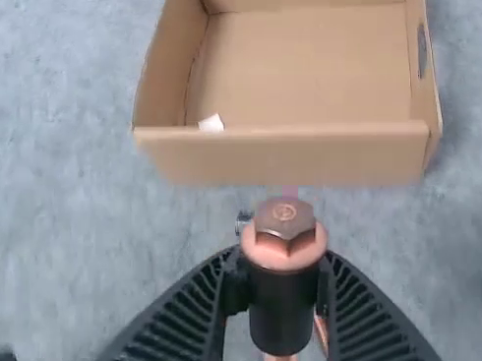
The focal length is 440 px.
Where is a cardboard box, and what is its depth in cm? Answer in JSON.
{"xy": [299, 44], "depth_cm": 39.3}
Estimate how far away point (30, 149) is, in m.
0.372
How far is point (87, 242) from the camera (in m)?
0.324
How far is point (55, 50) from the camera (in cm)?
42.8
